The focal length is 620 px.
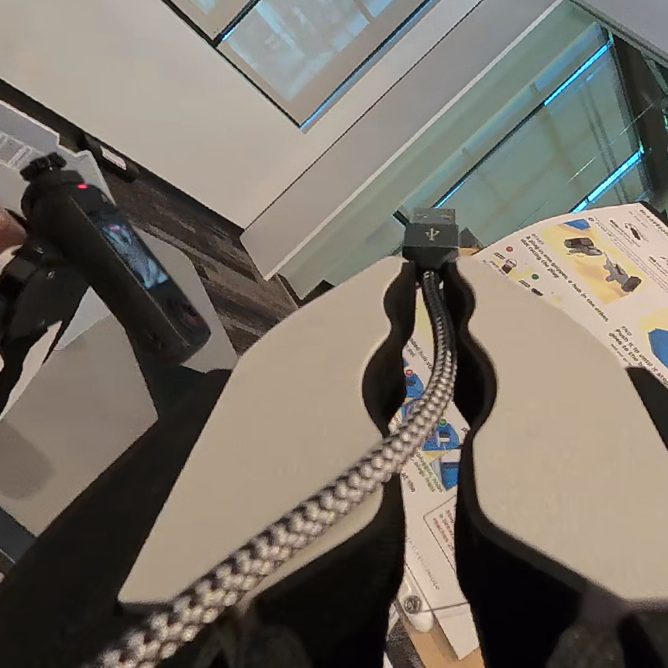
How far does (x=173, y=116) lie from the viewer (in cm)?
326.5

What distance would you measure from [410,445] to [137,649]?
39mm

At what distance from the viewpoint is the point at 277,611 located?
6.8 cm

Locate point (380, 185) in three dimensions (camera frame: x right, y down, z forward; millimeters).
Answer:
(331, -933, 3837)

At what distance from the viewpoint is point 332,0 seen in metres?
3.21

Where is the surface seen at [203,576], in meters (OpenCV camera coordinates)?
(-0.013, 0.025, 0.071)

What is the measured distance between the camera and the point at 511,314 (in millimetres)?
104

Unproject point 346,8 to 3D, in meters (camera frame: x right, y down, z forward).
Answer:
(0.100, -1.743, 3.263)

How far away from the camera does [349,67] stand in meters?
3.52

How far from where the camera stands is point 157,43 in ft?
9.76

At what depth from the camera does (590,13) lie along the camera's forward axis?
10.987 ft

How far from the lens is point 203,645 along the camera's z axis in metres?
0.07

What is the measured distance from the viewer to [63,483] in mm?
500
